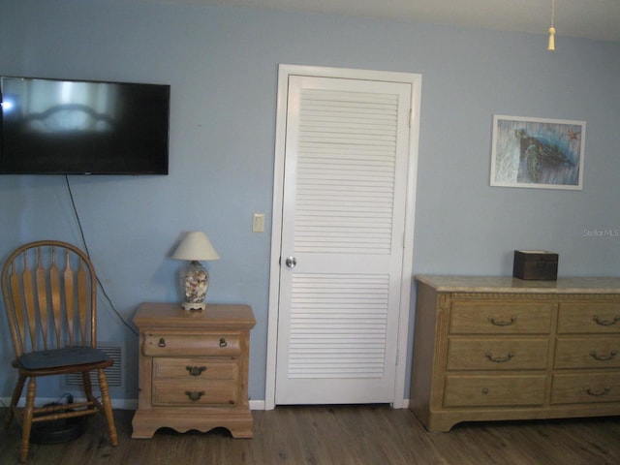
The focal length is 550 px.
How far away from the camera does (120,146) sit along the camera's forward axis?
9.50 feet

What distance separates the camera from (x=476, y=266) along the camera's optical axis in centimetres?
339

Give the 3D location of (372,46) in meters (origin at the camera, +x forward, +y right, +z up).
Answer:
(3.20, 0.36, 1.08)

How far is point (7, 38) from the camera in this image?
2.95m

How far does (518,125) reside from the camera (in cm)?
336

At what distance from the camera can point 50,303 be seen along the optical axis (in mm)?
3059

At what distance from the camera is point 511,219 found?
3.41 metres

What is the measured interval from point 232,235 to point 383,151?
1.01 metres

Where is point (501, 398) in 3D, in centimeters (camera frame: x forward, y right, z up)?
(309, 107, -93)

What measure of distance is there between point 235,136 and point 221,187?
30 centimetres

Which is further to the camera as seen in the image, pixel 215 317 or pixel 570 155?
pixel 570 155

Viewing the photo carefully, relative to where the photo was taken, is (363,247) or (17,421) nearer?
(17,421)

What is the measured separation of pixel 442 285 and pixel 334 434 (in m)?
0.99

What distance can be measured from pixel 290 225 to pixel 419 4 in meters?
1.39

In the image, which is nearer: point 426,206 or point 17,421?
point 17,421

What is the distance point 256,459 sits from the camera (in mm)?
2660

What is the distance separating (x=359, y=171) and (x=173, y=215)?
1.10 meters

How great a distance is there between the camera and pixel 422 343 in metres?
3.21

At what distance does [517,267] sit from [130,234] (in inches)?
90.4

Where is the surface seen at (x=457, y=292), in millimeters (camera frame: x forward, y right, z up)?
(2994, 800, -323)

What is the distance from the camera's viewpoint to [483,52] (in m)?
3.30
